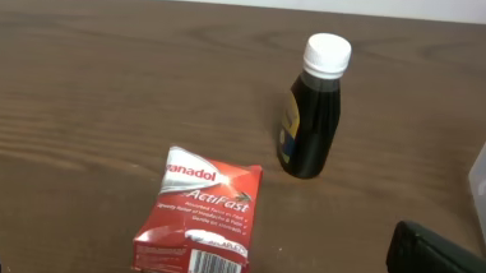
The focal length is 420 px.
Between the red Panadol packet and the bottle, the end effector is closest to the red Panadol packet.
